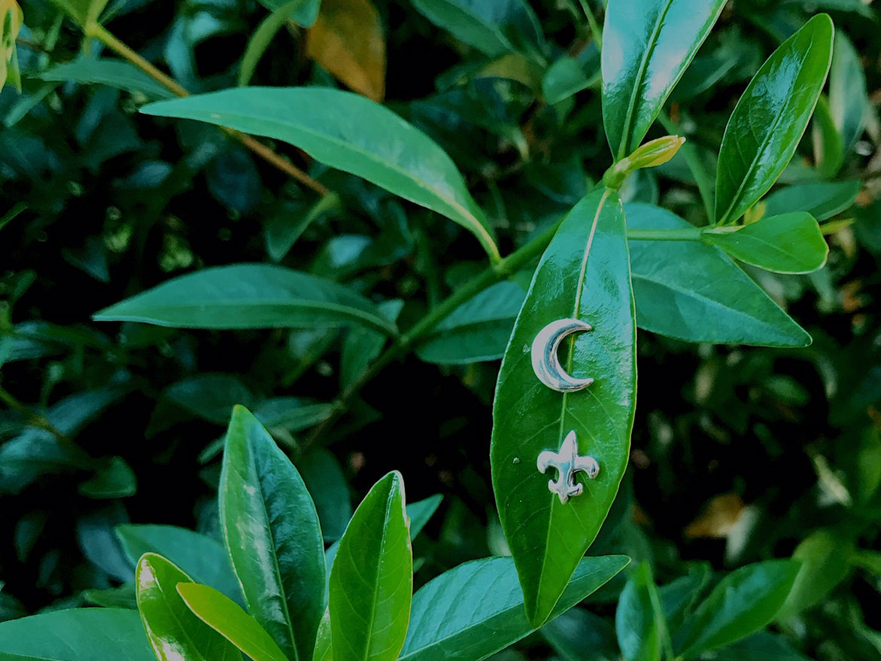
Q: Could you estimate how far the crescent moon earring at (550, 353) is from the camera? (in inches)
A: 5.5 inches
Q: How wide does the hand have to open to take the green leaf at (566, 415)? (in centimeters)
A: 2.0 centimeters
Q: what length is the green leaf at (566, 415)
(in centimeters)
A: 6.3 centimeters
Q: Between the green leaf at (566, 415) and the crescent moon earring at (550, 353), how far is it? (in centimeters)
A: 0.9 centimeters
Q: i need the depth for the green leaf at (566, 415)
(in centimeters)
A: 14.1 centimeters
